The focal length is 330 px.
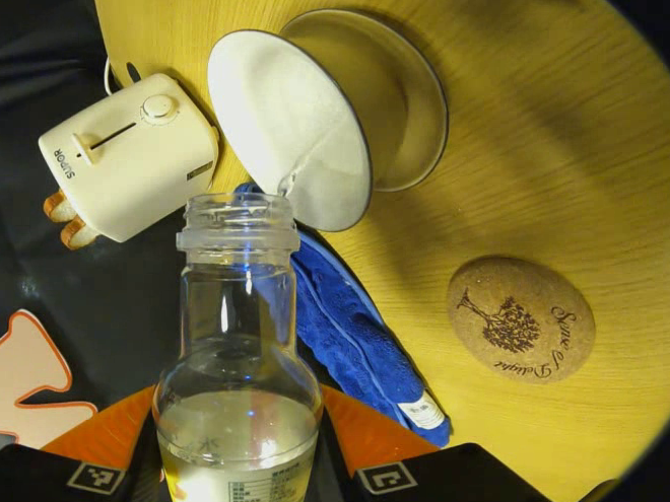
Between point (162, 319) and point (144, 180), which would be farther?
point (162, 319)

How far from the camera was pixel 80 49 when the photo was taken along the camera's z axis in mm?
311

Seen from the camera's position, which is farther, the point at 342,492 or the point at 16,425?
the point at 16,425

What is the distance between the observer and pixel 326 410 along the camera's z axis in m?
0.114

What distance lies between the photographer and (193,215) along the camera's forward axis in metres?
0.093

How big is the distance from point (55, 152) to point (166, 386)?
26.6 cm

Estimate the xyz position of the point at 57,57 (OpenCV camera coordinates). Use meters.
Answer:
(-0.404, -0.371, 0.285)

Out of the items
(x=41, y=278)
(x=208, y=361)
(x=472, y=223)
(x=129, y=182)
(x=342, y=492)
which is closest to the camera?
(x=342, y=492)

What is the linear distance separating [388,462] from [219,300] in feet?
0.257

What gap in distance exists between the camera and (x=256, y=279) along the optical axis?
95 millimetres

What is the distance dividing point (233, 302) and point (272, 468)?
6.4 centimetres

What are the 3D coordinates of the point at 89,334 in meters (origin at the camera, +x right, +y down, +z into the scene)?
(-0.343, 0.141, 0.354)

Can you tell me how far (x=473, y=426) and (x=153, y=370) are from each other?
0.450 metres

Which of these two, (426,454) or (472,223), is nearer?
(426,454)

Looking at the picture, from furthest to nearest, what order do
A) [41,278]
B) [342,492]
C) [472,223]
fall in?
[41,278] → [472,223] → [342,492]

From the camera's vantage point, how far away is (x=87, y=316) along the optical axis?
1.173ft

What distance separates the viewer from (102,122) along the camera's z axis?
0.219 meters

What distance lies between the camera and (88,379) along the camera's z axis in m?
0.339

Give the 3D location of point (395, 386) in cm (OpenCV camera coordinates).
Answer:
(7.9, 17.3, 34.3)

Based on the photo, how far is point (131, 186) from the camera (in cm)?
25.0

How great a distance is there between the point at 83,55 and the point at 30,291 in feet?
1.497

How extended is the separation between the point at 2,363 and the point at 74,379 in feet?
0.440

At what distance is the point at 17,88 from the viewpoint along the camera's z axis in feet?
0.832
